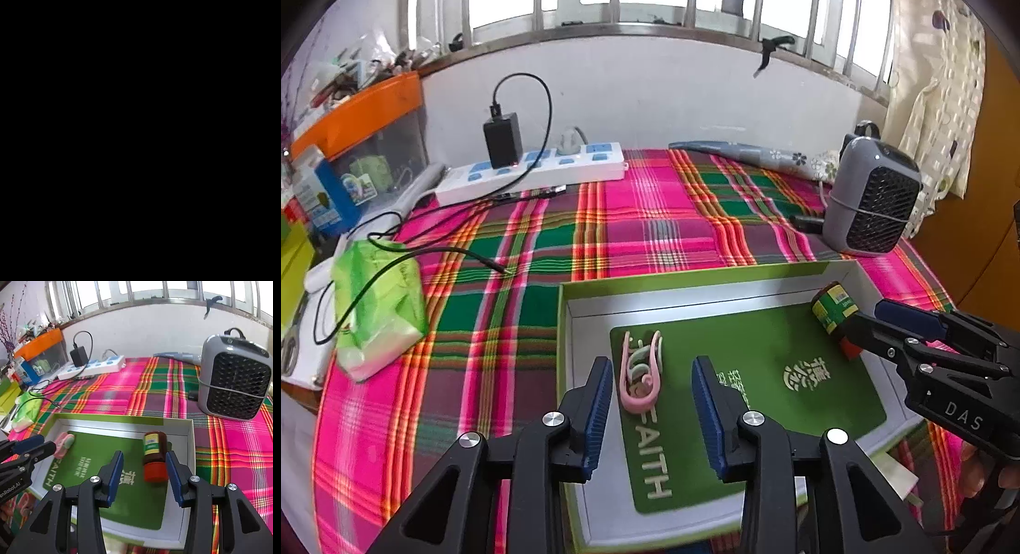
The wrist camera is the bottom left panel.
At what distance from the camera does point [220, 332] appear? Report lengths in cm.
Approx. 34.9 centimetres

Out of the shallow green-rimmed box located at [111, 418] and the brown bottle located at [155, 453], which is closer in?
The brown bottle

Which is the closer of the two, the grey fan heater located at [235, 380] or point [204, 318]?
The grey fan heater located at [235, 380]

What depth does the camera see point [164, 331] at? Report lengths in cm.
Approx. 42.6 centimetres

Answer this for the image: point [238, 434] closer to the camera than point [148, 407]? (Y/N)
Y

